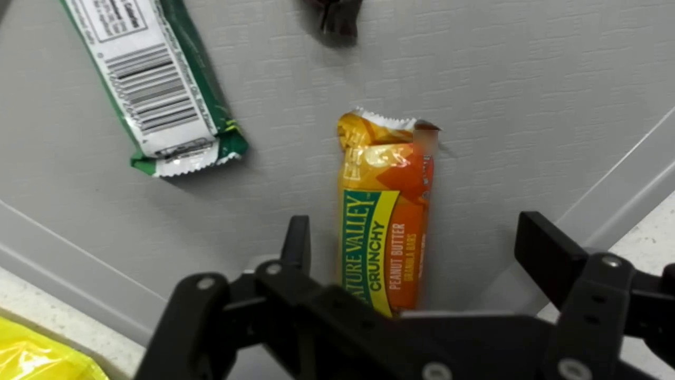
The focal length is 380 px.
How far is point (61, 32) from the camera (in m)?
0.170
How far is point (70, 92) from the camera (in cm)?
17.8
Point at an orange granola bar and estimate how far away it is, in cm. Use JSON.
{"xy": [385, 211], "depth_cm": 17.1}
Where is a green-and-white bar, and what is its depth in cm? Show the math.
Pixel: (152, 95)
Edges: (109, 96), (206, 54)
Apparent size = sqrt((206 - 109)^2 + (96 - 54)^2) = 106 px
Actual size: about 4.3 cm
Depth = focal length * actual size / apparent size = 380 * 4.3 / 106 = 15.4 cm
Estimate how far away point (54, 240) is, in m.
0.200
